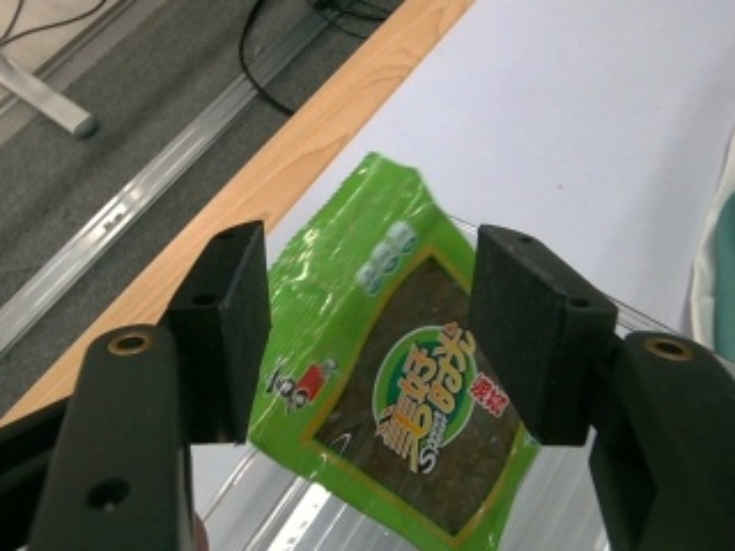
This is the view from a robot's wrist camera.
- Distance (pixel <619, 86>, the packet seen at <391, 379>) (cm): 28.2
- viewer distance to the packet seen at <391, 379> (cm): 18.6
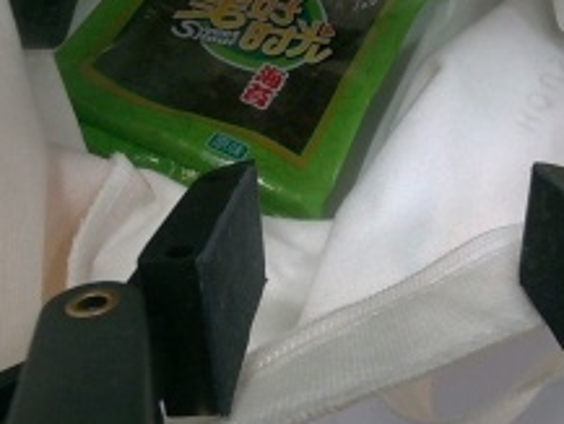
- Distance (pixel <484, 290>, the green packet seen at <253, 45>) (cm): 14.0
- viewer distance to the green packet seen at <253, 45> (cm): 21.4
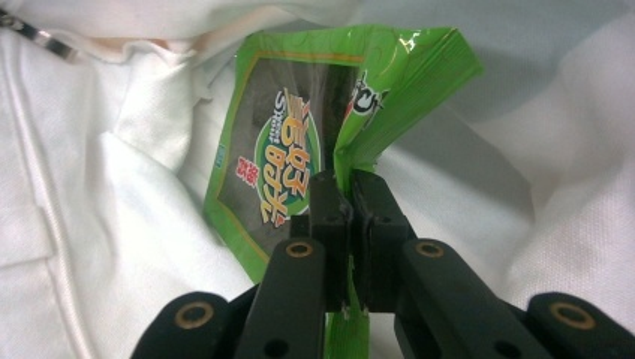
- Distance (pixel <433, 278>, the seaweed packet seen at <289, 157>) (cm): 7.5
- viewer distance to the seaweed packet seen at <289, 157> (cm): 12.4
